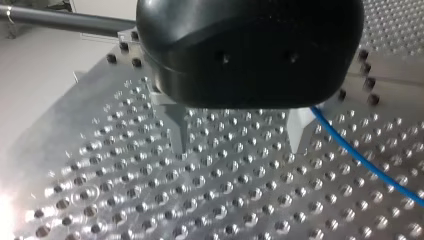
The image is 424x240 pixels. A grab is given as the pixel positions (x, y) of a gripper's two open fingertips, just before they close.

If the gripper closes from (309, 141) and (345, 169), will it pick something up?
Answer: Yes

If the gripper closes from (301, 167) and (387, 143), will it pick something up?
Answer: No

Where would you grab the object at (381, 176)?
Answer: [[302, 153], [405, 166]]

